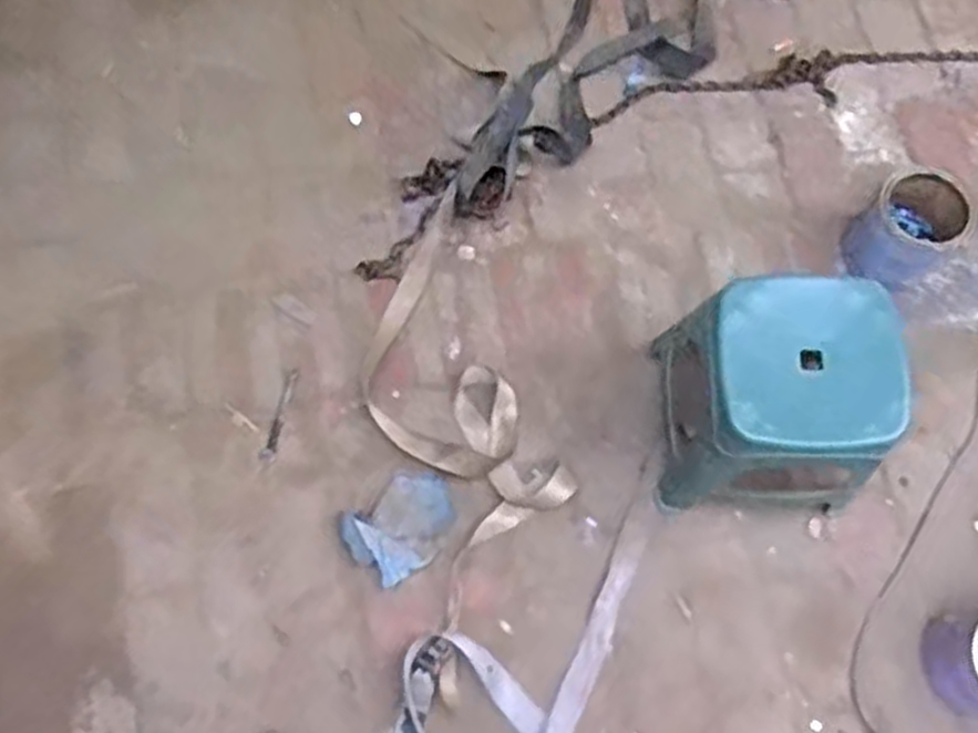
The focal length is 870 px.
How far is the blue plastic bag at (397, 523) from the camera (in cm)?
143.0
